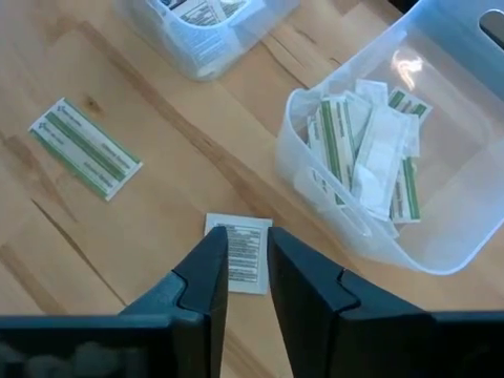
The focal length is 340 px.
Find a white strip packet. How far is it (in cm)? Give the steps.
Location: (247, 229)
Edges: (234, 291), (239, 216)
Size in pixels = sqrt((239 - 234)^2 + (291 - 216)^2) = 75 px
Physical size: about 5.6 cm
Depth = focal length * physical size / size in pixels = 340 * 5.6 / 75 = 25.4 cm
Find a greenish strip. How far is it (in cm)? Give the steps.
Location: (116, 172)
Edges: (47, 113), (123, 178)
Size in pixels = sqrt((123 - 47)^2 + (178 - 113)^2) = 100 px
Physical size: about 8.3 cm
Depth = focal length * physical size / size in pixels = 340 * 8.3 / 100 = 28.2 cm
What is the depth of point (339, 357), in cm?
6.1
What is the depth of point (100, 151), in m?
0.269
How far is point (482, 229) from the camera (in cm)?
20.6
